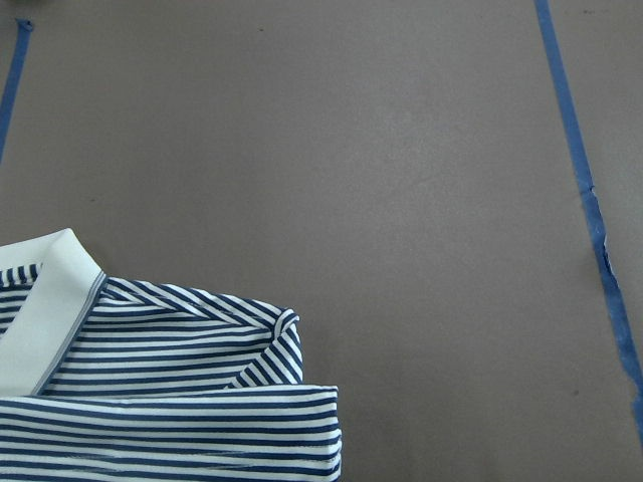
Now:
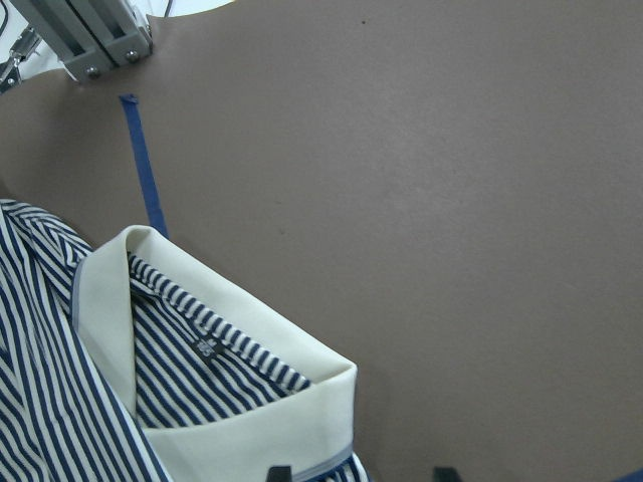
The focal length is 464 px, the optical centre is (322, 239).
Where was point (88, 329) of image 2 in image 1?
out of view
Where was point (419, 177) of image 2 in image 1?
[227, 194]
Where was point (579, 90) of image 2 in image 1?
[401, 168]
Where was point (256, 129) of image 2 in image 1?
[119, 95]
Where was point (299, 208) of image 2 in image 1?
[117, 183]
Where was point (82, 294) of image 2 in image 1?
out of view
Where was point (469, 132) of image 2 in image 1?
[290, 170]
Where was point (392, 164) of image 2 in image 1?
[212, 173]
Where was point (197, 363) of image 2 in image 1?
out of view
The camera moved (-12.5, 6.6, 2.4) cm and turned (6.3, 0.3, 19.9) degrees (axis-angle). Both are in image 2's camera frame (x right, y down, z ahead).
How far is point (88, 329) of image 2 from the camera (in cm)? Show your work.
Match in image 1: out of view, so can't triangulate
Estimated depth ≈ 26.7 cm
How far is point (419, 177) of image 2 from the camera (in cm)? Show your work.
Match in image 1: (227, 194)
Lens distortion: small
With the camera's turn undone = (227, 194) rotated by (-6.3, -0.3, -19.9) degrees = (224, 280)
Parallax in x = 224 - 419 = -195 px
Pixels from centre = 224 - 322 = -98 px
Depth = (focal length · move right - pixels from centre · move ahead) / parallax = (464 · (-12.5) - (-98) · 2.4) / (-195) = (-5800 - (-235.2)) / (-195) = -5564.8 / (-195) = 28.5 cm
